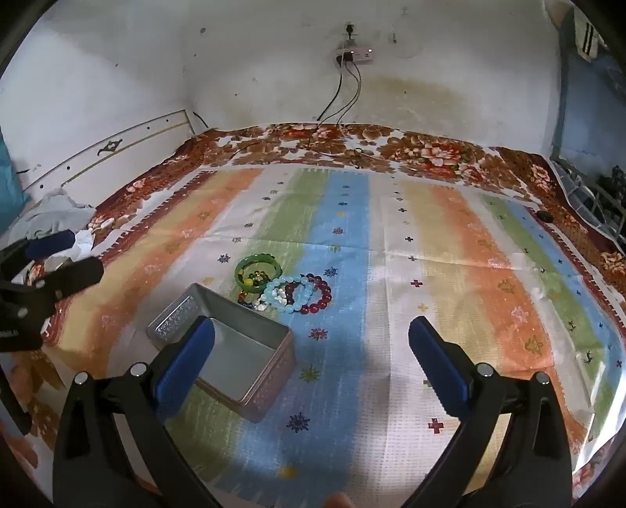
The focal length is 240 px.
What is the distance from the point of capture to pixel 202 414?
20.0cm

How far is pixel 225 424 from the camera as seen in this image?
0.194m

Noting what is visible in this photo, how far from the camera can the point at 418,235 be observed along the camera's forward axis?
45.8 cm

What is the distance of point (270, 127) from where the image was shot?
3.638 feet

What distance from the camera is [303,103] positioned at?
3.415 feet

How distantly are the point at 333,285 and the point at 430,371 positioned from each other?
0.276 m

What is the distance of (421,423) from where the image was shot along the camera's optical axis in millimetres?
182

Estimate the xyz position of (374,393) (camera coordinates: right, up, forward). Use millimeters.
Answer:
(65, -148, 217)

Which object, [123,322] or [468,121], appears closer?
[123,322]

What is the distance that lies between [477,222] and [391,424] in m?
0.531

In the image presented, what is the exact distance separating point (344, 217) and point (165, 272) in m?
0.379

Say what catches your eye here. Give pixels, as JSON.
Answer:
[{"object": "dark red beaded ring", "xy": [319, 295]}]

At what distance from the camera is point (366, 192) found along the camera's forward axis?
2.023 feet

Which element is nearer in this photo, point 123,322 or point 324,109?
point 123,322

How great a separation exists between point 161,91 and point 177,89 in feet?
0.416

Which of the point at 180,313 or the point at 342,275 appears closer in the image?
the point at 180,313

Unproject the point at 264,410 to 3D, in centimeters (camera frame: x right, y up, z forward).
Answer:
(-4.8, -15.6, 19.8)

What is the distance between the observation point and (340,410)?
0.206 m
